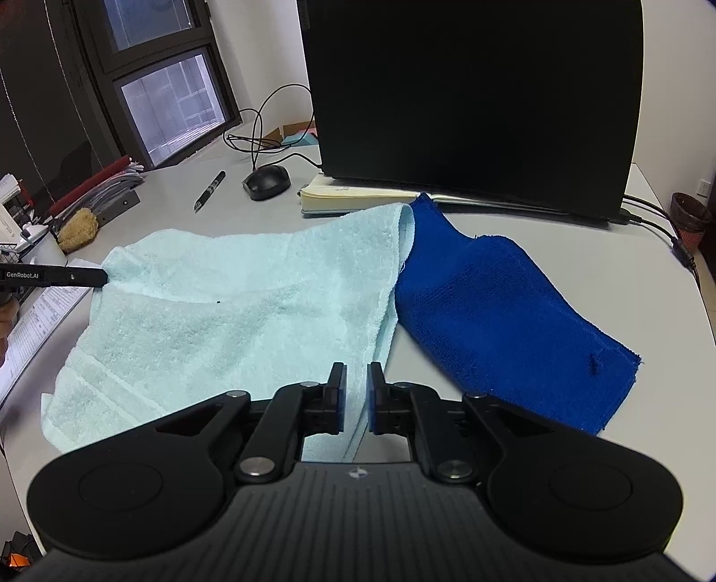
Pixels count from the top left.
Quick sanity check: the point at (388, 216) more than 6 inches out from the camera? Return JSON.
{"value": true}
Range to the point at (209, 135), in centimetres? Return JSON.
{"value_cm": 145.3}
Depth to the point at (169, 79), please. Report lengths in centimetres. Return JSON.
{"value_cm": 116.7}
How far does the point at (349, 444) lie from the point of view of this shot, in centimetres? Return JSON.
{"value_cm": 16.3}
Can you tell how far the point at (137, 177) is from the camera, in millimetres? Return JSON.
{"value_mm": 752}
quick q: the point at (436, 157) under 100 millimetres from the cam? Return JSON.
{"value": false}
